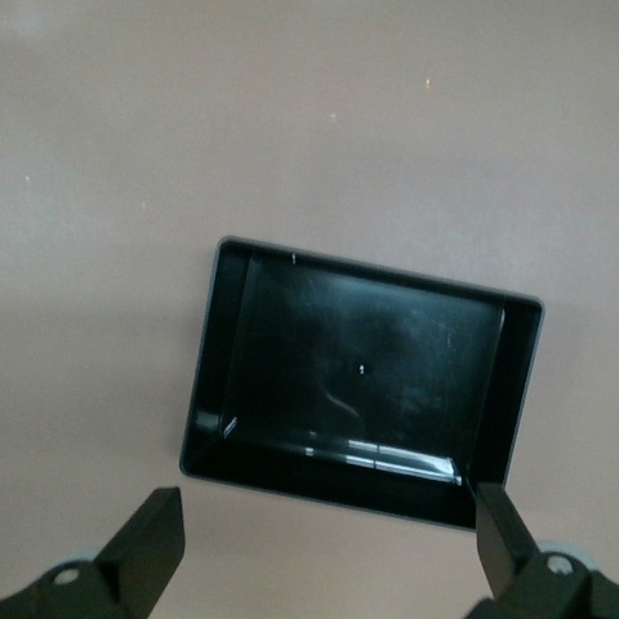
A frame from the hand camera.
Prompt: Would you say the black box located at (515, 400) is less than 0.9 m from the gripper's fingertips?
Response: yes

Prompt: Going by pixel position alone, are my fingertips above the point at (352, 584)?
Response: yes

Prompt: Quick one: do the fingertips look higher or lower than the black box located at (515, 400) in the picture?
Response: lower

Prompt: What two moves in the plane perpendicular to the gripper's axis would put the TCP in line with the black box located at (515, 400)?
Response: right by 0.168 m, then down by 0.070 m

